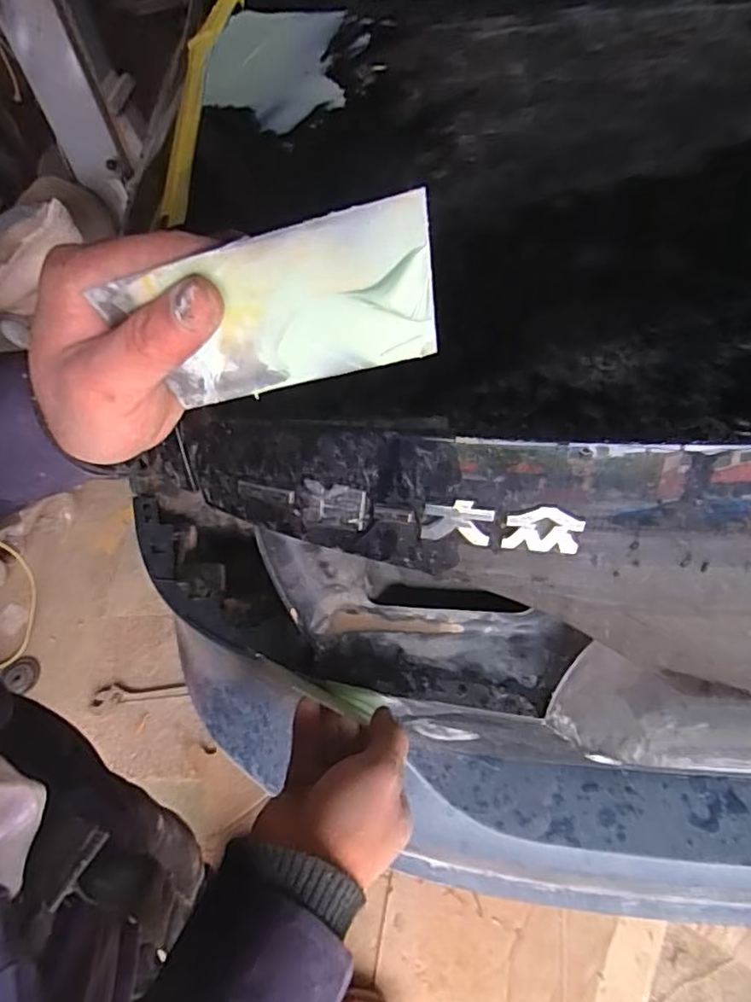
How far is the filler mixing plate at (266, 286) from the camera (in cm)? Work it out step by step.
Edges: (97, 312), (429, 219)
True size ≈ 14.6 cm
Size in the image = √((429 - 97)² + (312 - 219)²) = 345 px
Focal length ≈ 600 px
Distance from the camera = focal length × true size / size in the image = 600 × 14.6 / 345 = 25.4 cm
